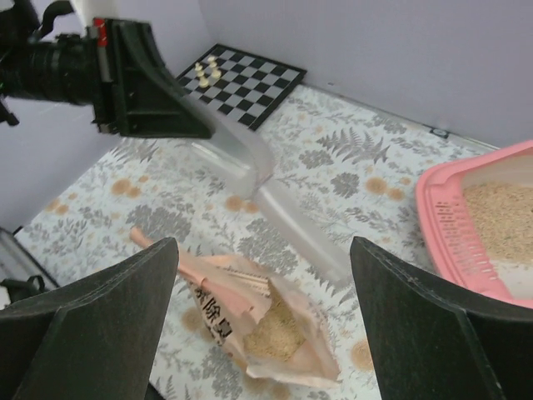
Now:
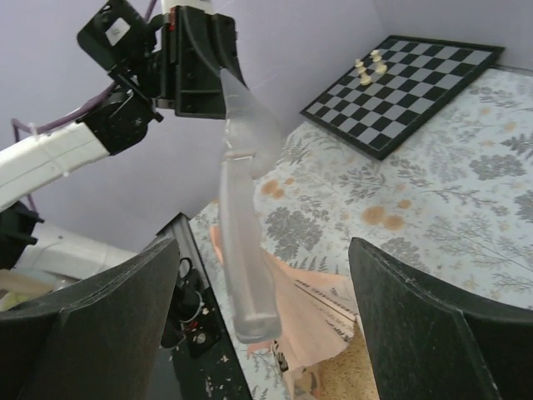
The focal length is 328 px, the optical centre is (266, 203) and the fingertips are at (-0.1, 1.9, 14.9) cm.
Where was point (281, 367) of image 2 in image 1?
[222, 334]
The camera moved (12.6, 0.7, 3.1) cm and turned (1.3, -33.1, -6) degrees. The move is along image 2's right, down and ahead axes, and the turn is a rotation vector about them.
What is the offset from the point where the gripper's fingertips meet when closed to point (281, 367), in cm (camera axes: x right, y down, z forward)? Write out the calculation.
In image 1: (222, 334)
Lens distortion: small
Without the rotation = (222, 334) rotated by (-1.3, 33.1, 6) degrees = (406, 359)
Disparity in x = 406 - 281 = 125 px
Pixels from centre = 406 - 266 = 140 px
Depth = (focal length * move right - pixels from centre * move ahead) / disparity = (328 * 12.6 - 140 * 3.1) / 125 = (4132.8 - 434) / 125 = 3698.8 / 125 = 29.6 cm
Right of the camera = (x - centre x) * depth / focal length = (281 - 266) * 29.6 / 328 = 1.4 cm
Down from the camera = (y - centre y) * depth / focal length = (367 - 203) * 29.6 / 328 = 14.8 cm
Offset = (right, down, depth) - fingertips = (1.4, 14.8, 29.6) - (-0.1, 1.9, 14.9) = (1.5, 12.9, 14.7) cm
Would closing now pinch that exact spot? no
